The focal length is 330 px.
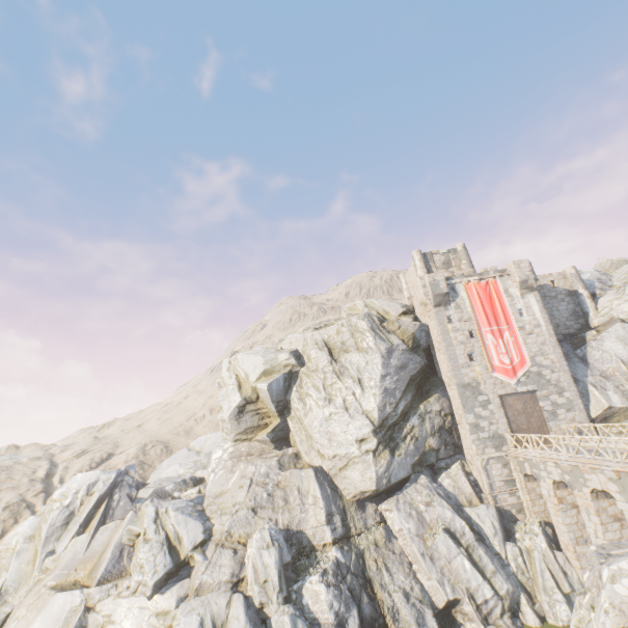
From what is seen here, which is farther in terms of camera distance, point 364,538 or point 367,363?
point 367,363

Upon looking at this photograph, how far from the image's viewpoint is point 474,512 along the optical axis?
882 inches

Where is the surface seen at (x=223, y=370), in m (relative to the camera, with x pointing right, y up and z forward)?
(-9.46, -5.97, 34.36)

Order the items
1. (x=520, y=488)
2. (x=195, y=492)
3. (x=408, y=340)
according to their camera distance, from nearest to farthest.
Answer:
(x=520, y=488) < (x=195, y=492) < (x=408, y=340)

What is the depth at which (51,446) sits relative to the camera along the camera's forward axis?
54644mm

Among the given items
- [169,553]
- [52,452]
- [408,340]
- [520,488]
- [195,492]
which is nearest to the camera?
[169,553]

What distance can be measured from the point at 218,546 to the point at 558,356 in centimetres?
2873

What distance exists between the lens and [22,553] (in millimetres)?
22488

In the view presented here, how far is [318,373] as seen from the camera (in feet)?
94.1

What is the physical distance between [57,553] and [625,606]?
2978 cm

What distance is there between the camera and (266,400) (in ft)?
94.8

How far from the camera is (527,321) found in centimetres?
2790

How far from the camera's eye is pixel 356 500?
77.7ft

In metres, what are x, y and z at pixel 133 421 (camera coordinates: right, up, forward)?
(-36.10, -21.77, 65.06)

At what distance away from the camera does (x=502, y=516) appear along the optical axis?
2303cm

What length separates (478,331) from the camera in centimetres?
2729

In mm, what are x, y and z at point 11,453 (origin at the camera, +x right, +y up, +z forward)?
(-48821, -22642, 52111)

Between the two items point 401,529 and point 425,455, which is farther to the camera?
point 425,455

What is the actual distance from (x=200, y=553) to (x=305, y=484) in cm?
790

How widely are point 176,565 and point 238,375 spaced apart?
15752 millimetres

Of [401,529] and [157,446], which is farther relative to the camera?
[157,446]

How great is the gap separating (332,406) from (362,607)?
12.2m

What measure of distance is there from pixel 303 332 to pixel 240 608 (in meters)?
20.9
